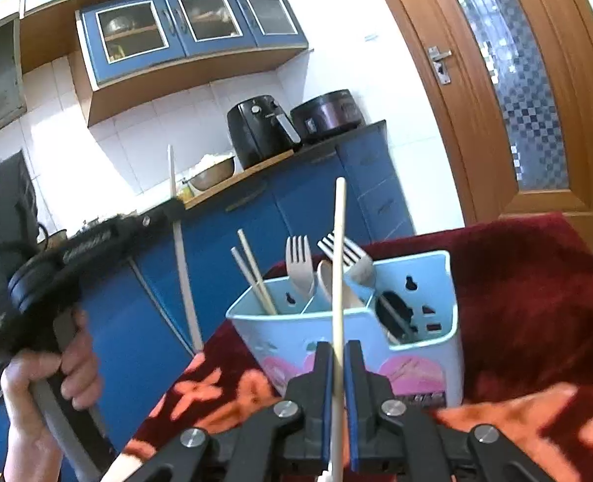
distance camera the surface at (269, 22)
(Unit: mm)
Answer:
Somewhere near 1204 millimetres.
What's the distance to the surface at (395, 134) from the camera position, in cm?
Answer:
Somewhere near 136.5 centimetres.
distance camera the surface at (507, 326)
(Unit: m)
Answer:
0.226 metres.
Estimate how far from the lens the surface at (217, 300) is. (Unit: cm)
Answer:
The surface at (217, 300) sits about 79.7 centimetres away.
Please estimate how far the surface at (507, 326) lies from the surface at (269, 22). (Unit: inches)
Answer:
I'd say 61.4 inches.
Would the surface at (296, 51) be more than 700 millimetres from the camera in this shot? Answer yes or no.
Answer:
Yes
